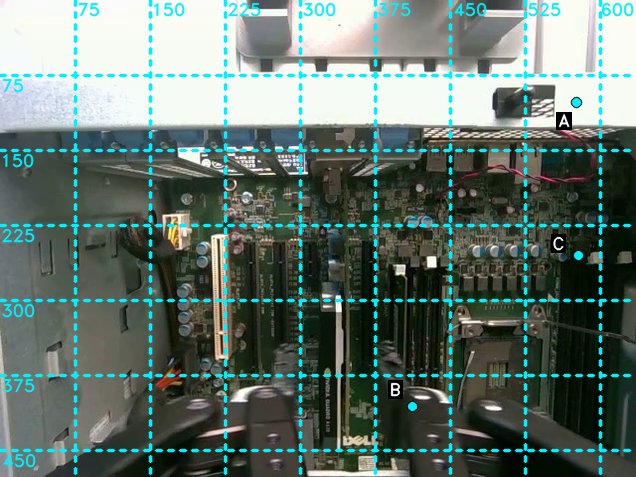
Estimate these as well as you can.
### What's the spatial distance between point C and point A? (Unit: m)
Just about 0.186 m.

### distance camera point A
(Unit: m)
Maybe 0.122 m.

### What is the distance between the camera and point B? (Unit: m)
0.100 m from the camera.

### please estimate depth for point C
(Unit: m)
The camera is 0.269 m from point C.

